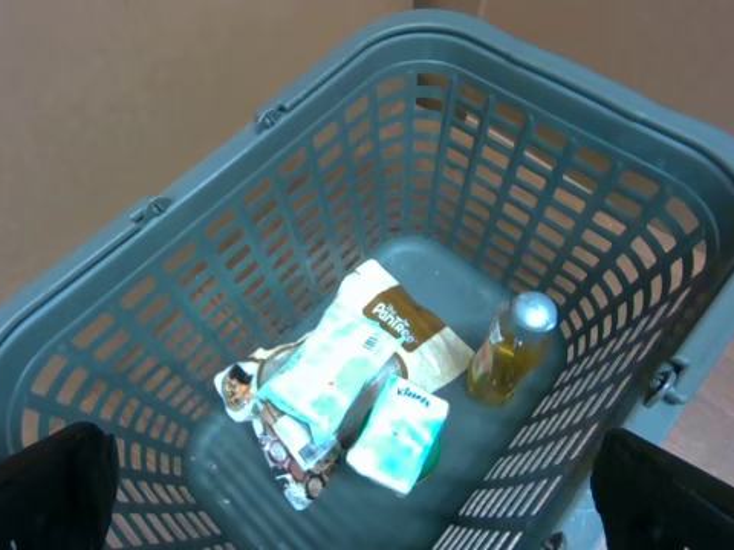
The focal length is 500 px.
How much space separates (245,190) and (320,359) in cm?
17.8

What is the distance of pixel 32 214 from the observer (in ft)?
1.244

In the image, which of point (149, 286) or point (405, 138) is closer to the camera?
point (149, 286)

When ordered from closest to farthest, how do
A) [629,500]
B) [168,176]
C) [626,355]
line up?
[629,500] < [626,355] < [168,176]

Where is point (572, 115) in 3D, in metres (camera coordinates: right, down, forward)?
(0.143, -0.112, 0.352)

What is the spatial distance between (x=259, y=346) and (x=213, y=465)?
0.120 metres

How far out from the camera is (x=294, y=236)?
0.429m

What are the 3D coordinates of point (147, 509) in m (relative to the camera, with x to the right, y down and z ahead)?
(-0.155, 0.166, 0.342)

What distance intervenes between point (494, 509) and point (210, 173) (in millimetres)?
293

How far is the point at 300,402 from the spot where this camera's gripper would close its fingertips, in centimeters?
34.8

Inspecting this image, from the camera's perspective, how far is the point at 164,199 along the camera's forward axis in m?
0.308

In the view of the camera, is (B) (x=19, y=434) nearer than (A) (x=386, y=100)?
Yes

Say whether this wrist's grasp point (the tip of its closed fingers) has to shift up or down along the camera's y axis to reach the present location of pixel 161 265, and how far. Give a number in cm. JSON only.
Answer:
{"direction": "up", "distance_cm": 4.1}

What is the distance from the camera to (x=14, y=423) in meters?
0.271

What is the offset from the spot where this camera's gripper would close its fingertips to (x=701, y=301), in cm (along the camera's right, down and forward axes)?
(18.2, -2.0, 17.3)

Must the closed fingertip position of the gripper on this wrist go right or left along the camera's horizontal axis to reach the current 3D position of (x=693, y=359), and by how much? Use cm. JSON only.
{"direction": "right", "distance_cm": 16.0}

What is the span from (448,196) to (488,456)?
0.820ft

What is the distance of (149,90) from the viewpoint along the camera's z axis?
409mm

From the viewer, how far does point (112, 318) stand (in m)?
0.316

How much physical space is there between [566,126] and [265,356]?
332 mm

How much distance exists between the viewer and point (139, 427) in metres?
0.389

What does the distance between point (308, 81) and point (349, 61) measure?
1.47 inches

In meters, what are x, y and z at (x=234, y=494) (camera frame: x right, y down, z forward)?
(-0.122, 0.203, 0.451)

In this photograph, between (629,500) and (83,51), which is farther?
(83,51)

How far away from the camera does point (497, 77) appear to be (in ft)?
1.227

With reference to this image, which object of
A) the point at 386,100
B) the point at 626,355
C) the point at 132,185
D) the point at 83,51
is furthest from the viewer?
the point at 132,185

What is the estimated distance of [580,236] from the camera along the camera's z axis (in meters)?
0.416
